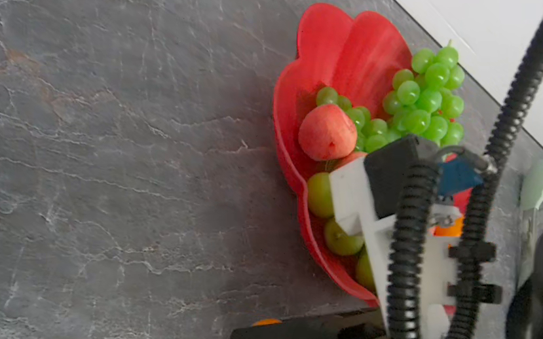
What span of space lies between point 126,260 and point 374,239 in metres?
0.136

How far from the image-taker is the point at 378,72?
429mm

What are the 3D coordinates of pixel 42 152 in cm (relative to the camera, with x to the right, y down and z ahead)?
(-12.2, -0.7, 23.0)

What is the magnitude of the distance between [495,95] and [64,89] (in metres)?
0.670

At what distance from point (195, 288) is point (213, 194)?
6.2cm

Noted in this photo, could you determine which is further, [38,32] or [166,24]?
[166,24]

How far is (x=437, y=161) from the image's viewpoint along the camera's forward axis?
0.474ft

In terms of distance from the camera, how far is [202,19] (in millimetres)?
341

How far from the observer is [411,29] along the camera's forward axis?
0.567 m

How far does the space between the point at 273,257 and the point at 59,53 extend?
0.180 metres

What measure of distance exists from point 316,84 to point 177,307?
0.218 metres

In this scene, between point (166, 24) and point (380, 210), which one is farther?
point (166, 24)

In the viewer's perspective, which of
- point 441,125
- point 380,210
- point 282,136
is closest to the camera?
point 380,210

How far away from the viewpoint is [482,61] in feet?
2.248

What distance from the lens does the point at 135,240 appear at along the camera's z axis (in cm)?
24.8

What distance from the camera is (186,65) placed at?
0.317m

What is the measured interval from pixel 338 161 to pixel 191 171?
0.418 ft

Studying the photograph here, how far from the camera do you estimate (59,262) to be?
216 millimetres

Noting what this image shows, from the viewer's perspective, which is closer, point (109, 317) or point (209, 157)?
point (109, 317)

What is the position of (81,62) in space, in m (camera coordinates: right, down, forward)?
(-0.111, -0.056, 0.264)

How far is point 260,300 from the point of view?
29.2cm

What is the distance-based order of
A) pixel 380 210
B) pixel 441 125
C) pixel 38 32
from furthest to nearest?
pixel 441 125 → pixel 38 32 → pixel 380 210

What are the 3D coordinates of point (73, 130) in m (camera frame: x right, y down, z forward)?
(-0.111, -0.019, 0.245)
